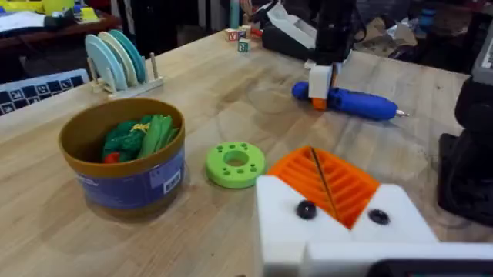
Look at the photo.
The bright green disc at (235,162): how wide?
0.085m
